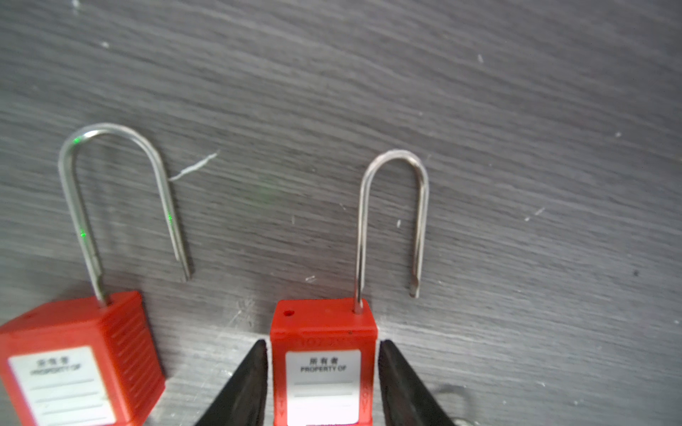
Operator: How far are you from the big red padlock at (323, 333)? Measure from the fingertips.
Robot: Roughly 18mm.
